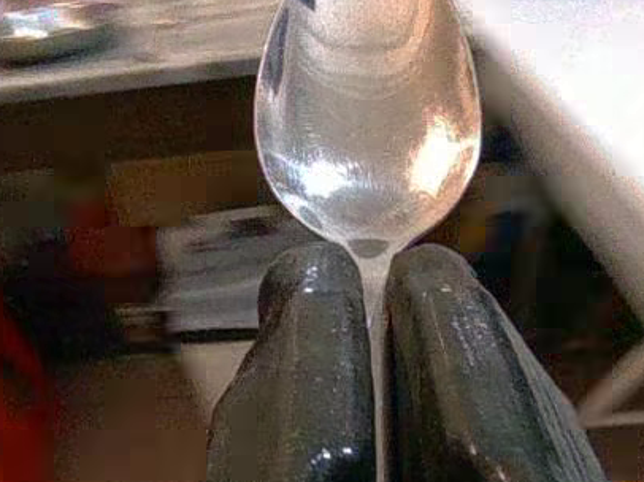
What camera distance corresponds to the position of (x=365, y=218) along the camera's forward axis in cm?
11.6

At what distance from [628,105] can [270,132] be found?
310mm

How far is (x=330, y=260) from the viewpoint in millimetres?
93

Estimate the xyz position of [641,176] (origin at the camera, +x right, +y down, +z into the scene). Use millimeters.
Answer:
(143, -29, 292)

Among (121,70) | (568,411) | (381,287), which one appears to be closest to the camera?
(568,411)

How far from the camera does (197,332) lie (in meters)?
1.02

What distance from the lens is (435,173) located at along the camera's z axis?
11.6 centimetres

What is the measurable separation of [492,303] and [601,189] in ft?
0.90

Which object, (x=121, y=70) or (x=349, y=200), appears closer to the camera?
(x=349, y=200)

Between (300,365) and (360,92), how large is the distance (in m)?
0.07

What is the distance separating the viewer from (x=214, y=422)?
0.07 m

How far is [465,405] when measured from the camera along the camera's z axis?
0.203ft

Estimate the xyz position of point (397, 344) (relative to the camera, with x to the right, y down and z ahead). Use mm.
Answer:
(9, 13, 79)

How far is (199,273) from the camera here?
107.8 cm

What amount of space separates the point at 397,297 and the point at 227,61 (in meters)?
0.51

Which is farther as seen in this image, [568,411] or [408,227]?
[408,227]

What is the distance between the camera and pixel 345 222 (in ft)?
0.38

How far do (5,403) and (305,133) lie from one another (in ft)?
3.30

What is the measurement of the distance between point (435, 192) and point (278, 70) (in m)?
0.04

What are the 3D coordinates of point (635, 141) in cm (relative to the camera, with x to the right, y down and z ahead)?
(15.5, -4.9, 32.2)

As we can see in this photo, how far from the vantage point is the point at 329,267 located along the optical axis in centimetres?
9.1

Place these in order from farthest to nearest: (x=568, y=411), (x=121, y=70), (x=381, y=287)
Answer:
(x=121, y=70) → (x=381, y=287) → (x=568, y=411)

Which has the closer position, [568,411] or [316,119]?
[568,411]
